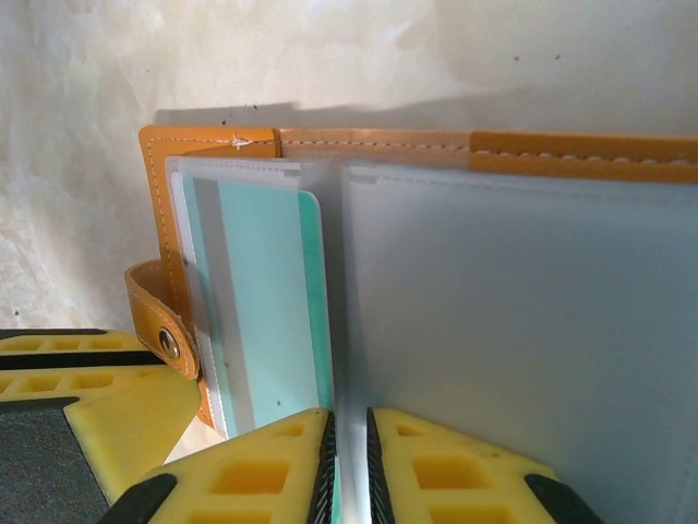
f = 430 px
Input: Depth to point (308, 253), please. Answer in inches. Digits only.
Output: 3.3
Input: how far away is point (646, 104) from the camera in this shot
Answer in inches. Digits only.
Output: 2.2
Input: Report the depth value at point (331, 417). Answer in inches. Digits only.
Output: 3.4
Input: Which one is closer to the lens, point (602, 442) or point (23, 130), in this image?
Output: point (602, 442)
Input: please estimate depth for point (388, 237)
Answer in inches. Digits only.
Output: 2.9
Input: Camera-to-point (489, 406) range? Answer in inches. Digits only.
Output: 2.8
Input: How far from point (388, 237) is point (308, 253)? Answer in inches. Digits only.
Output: 0.7
